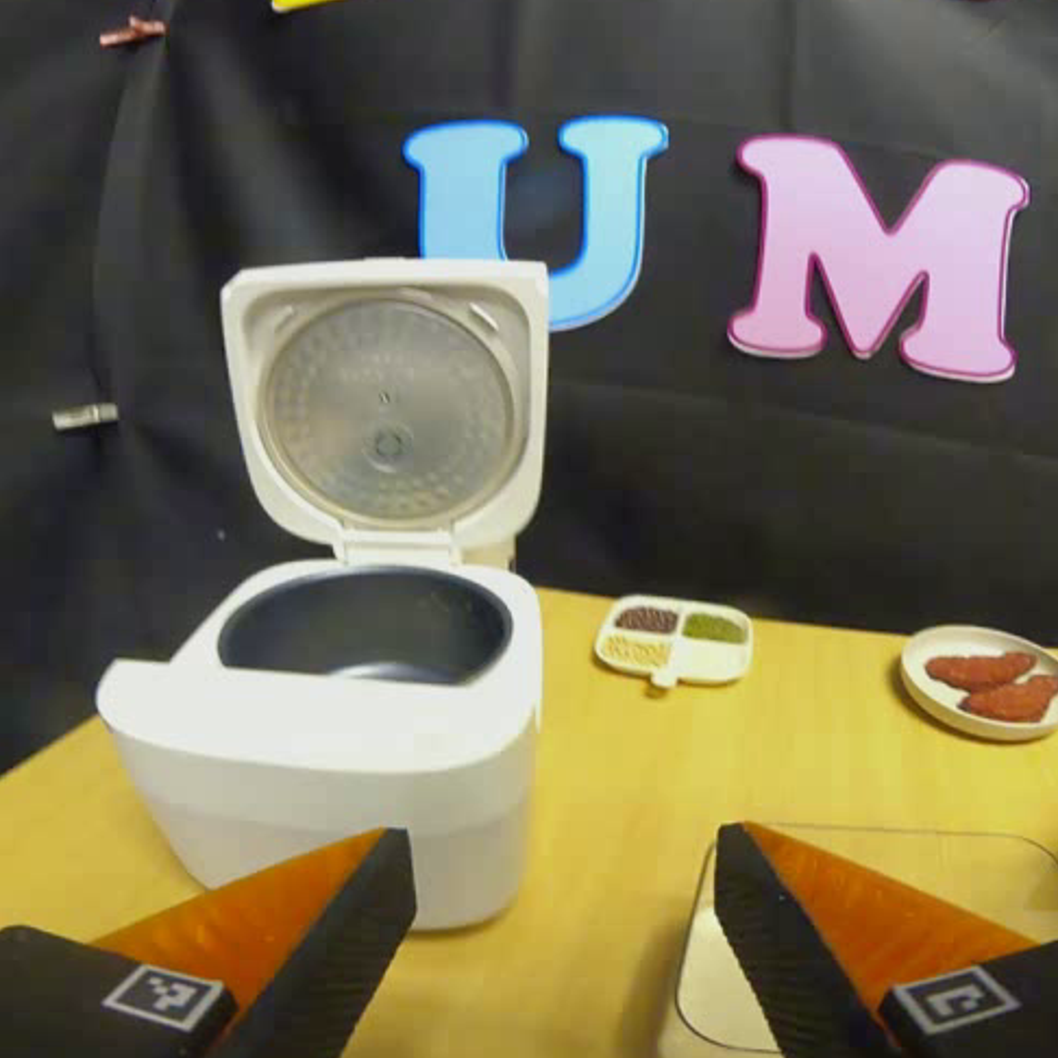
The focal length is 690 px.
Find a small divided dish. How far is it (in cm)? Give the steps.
Location: (673, 641)
Edge pixels: (600, 633), (751, 654)
Size in pixels = √((751 - 600)² + (654 - 633)²) = 152 px
Actual size ≈ 16.2 cm
Distance = focal length × actual size / size in pixels = 690 × 16.2 / 152 = 73.5 cm
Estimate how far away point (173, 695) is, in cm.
29.5
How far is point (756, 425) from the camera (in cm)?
78.0
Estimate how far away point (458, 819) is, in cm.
28.7
